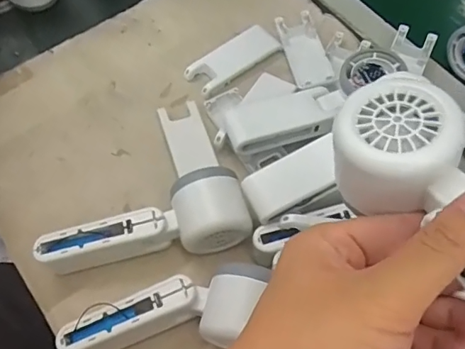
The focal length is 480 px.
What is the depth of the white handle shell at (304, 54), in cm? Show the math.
Edge pixels: (301, 11), (327, 83)
True size ≈ 8.1 cm
Size in pixels = sqrt((327 - 301)^2 + (83 - 11)^2) = 77 px
Depth = focal length * true size / size in pixels = 480 * 8.1 / 77 = 50.5 cm
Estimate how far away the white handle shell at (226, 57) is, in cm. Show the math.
Edge pixels: (186, 79), (264, 29)
True size ≈ 9.7 cm
Size in pixels = sqrt((264 - 186)^2 + (79 - 29)^2) = 93 px
Depth = focal length * true size / size in pixels = 480 * 9.7 / 93 = 50.1 cm
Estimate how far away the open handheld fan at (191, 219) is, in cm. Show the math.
Edge pixels: (34, 258), (239, 182)
True size ≈ 17.9 cm
Size in pixels = sqrt((239 - 34)^2 + (258 - 182)^2) = 219 px
Depth = focal length * true size / size in pixels = 480 * 17.9 / 219 = 39.2 cm
